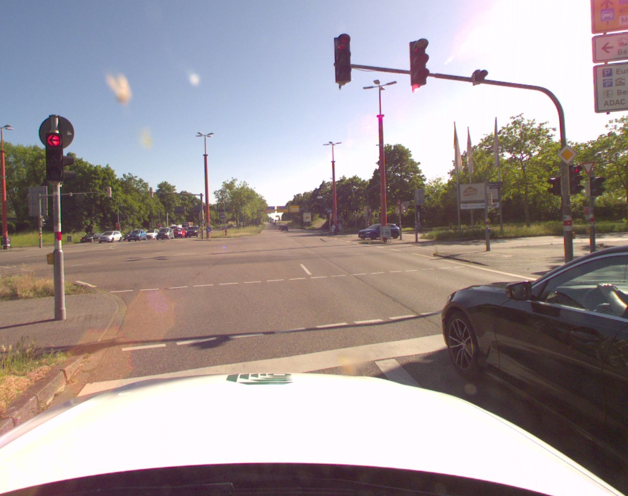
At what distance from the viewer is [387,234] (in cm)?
3288

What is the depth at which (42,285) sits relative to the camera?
29.5 ft

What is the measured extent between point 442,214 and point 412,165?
942 centimetres

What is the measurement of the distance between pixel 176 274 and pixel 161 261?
16.7ft

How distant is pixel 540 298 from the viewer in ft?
10.9

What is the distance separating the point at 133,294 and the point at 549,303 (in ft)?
27.3

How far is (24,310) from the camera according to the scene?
7212 millimetres

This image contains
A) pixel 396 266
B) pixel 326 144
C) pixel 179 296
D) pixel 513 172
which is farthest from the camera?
pixel 326 144

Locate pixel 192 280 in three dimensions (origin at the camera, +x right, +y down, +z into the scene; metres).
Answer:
(-3.56, 0.93, 11.13)

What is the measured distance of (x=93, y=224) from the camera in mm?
63091

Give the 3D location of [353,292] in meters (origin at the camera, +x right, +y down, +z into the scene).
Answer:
(0.81, 0.97, 9.31)

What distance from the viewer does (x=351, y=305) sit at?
7.71 metres

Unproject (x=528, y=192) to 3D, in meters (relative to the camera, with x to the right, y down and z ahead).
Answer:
(19.57, -5.20, 40.41)

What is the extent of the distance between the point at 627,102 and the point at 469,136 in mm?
29723

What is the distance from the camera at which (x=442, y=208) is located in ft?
233

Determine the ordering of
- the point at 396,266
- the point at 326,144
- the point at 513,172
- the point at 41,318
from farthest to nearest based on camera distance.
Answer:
the point at 326,144 > the point at 513,172 > the point at 396,266 > the point at 41,318

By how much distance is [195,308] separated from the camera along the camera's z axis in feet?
24.8

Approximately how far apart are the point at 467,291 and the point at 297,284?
6403 millimetres

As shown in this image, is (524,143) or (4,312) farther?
(524,143)

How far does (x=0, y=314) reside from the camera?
659 cm

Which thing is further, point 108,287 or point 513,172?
point 513,172

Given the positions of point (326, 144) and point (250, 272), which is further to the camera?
point (326, 144)

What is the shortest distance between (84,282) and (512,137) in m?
39.1
